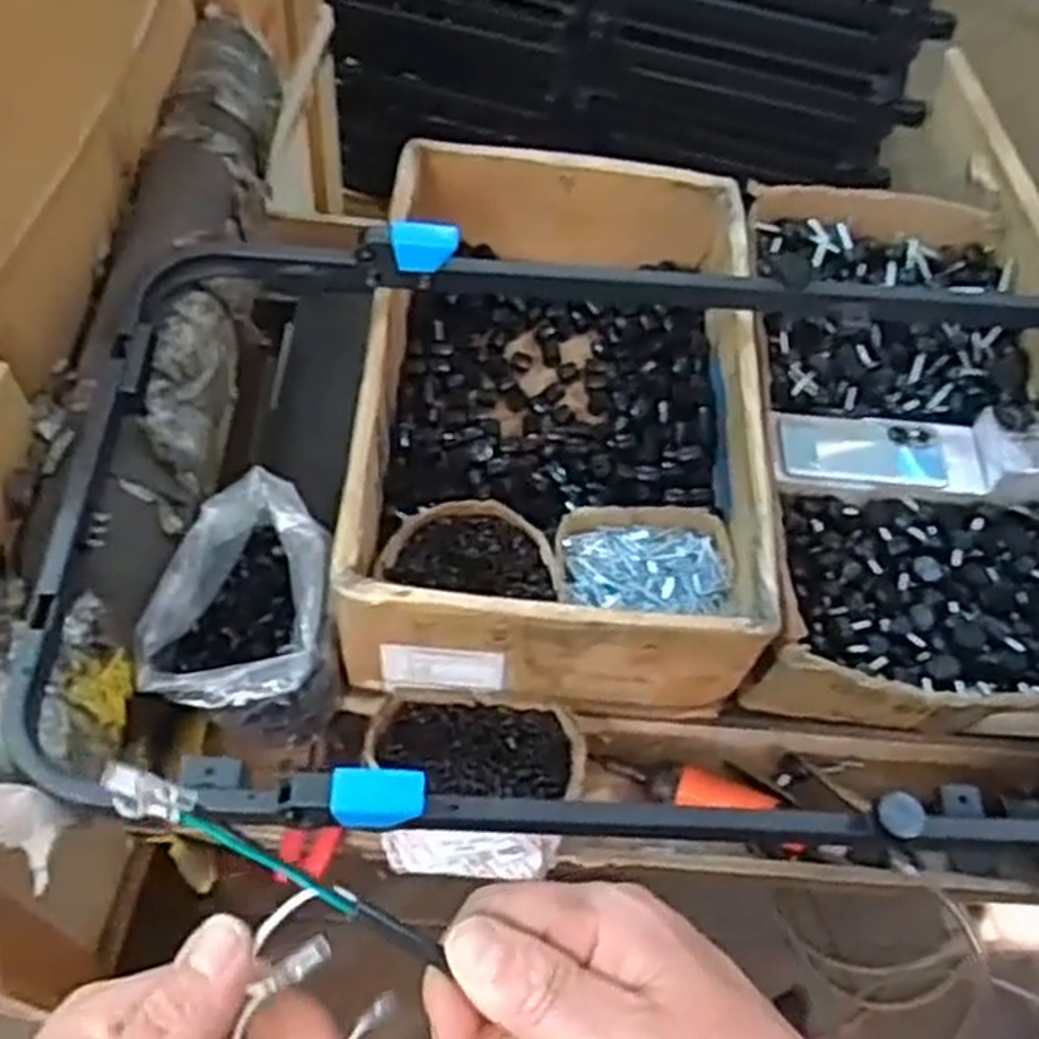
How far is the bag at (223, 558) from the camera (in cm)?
85.7
